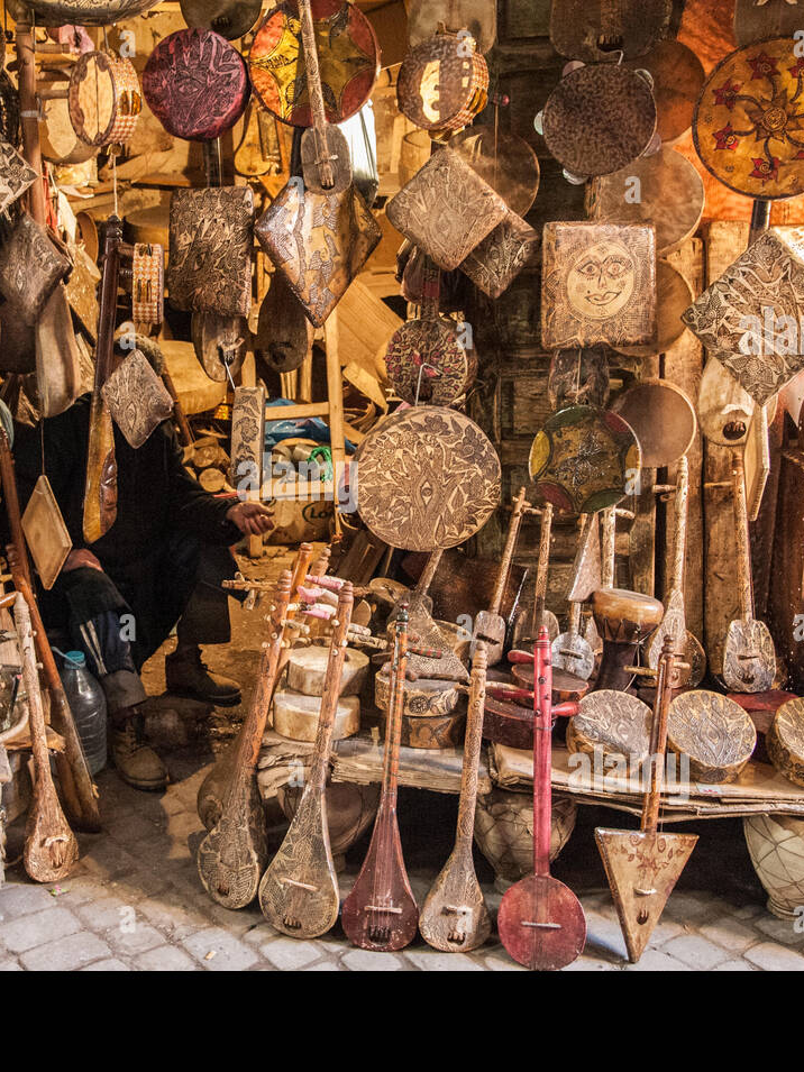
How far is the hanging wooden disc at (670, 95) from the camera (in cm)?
400.4
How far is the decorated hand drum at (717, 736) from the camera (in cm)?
371.7
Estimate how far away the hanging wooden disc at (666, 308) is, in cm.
412.5
